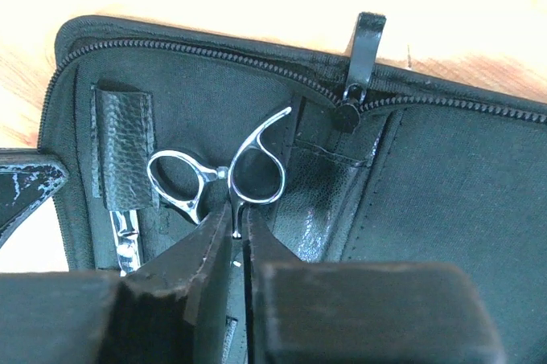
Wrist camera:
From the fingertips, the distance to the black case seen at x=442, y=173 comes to 8.2 cm.
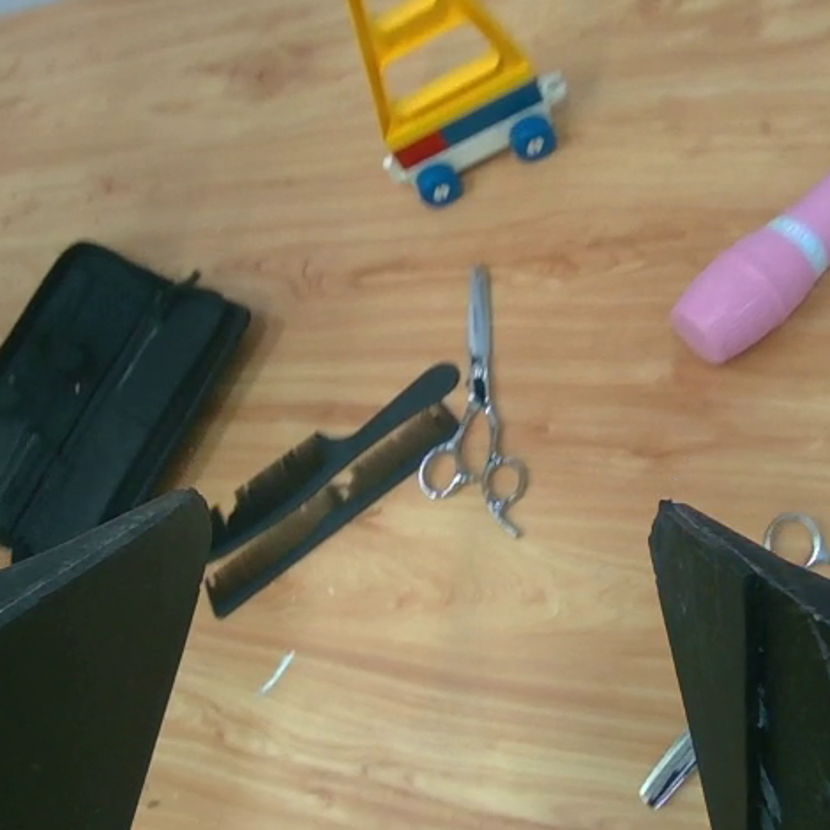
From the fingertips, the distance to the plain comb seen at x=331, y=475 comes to 30.7 cm.
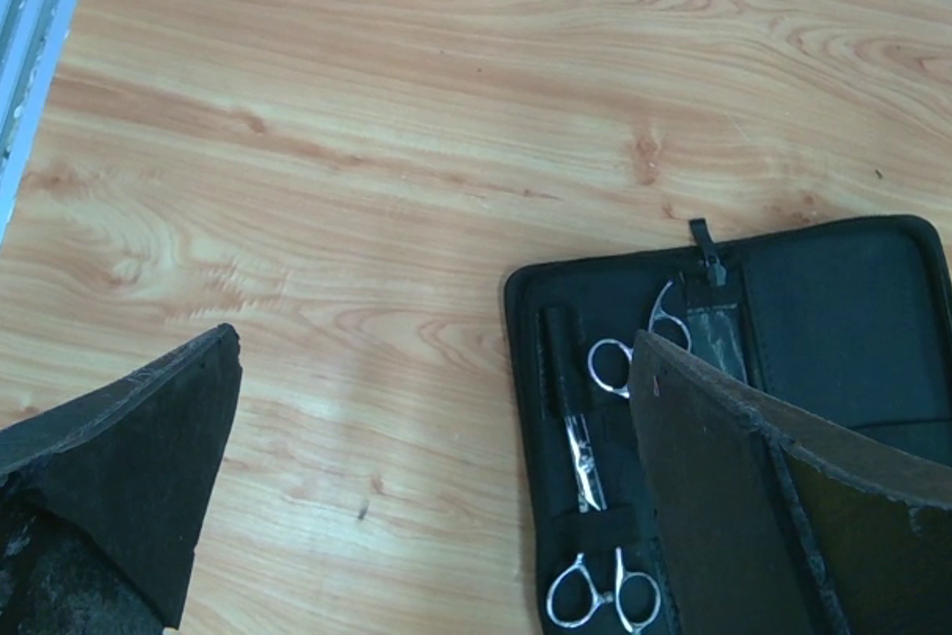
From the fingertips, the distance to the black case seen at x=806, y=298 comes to 26.3 cm.
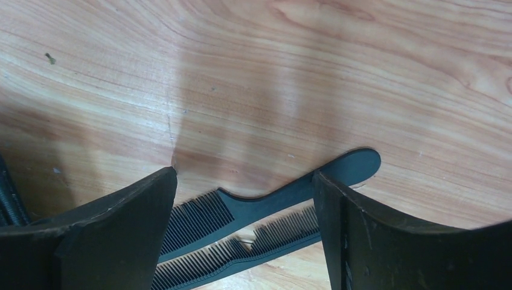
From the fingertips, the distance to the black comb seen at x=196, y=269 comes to 8.7 cm.
